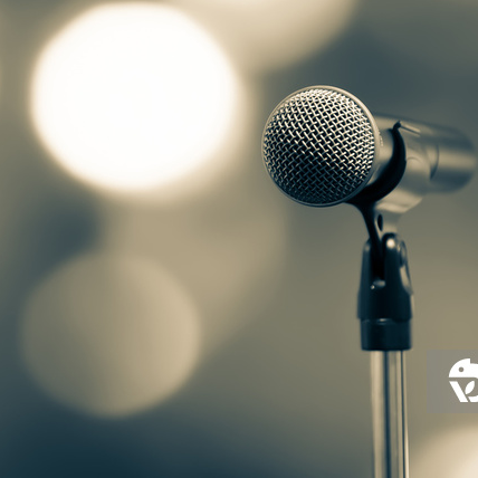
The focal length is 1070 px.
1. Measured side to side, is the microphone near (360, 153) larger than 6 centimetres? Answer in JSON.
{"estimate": false}
